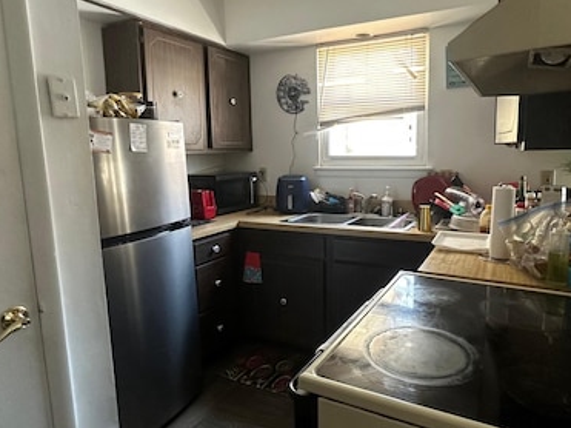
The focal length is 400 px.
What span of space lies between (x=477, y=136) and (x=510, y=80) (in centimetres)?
148

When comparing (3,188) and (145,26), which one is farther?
(145,26)

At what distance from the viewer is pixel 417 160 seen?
105 inches

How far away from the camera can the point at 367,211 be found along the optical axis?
2.79m

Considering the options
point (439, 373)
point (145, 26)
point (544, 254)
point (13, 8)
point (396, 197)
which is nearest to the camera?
point (439, 373)

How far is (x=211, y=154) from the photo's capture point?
3.14 meters

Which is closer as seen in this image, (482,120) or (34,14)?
(34,14)

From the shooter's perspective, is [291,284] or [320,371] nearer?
[320,371]

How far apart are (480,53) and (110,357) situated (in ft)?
4.67

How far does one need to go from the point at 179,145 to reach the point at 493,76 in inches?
54.8

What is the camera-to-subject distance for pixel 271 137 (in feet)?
10.2

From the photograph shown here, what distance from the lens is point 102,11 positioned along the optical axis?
7.16ft

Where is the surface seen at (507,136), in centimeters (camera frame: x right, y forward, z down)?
(101, 173, -35)

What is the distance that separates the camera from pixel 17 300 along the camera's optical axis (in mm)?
1113

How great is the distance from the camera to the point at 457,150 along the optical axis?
98.9 inches

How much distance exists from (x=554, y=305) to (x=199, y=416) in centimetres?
169

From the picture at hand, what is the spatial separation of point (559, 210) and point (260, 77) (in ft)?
7.78

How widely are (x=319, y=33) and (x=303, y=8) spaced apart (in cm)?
17

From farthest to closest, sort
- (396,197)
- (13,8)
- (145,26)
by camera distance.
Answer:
1. (396,197)
2. (145,26)
3. (13,8)

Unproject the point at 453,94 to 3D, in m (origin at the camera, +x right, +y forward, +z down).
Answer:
(1.09, 2.48, -0.77)

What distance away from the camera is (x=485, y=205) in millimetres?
2232

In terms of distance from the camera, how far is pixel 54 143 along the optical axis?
46.1 inches

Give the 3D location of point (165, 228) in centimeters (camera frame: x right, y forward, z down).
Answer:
(-55, 190, 6)
